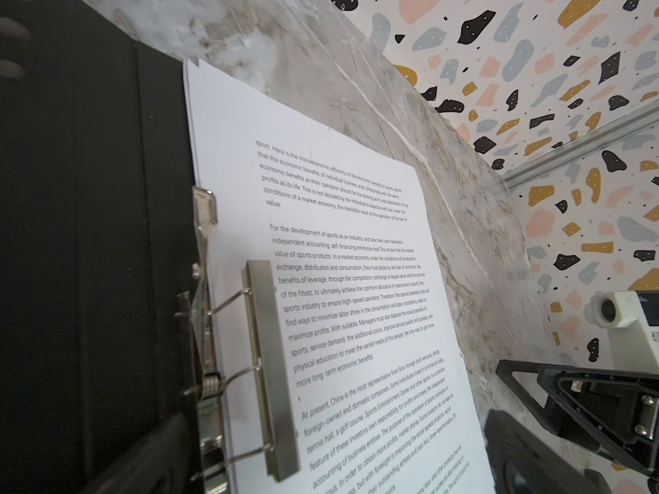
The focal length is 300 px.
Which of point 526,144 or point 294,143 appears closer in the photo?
point 294,143

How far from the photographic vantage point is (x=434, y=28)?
0.370m

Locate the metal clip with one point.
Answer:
(268, 360)

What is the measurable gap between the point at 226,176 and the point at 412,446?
17.6 centimetres

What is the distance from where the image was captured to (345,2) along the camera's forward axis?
0.327m

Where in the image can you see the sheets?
(357,260)

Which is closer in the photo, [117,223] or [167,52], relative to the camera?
[117,223]

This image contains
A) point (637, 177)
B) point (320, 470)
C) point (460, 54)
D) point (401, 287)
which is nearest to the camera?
point (320, 470)

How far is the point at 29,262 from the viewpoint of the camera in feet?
0.275

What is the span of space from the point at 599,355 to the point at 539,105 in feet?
1.494

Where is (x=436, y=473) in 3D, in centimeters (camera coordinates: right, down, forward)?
(6.8, 13.4, 18.0)

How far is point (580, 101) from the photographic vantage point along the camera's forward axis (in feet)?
1.694

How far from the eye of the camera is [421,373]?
202mm

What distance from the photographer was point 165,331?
0.102 meters

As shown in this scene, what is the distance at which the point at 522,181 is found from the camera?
67.3 cm

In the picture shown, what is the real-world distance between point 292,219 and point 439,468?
17.4cm

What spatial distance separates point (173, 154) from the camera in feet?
0.411

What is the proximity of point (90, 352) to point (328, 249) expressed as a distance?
4.51 inches

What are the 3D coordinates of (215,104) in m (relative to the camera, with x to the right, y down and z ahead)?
(-0.056, -0.065, 0.151)
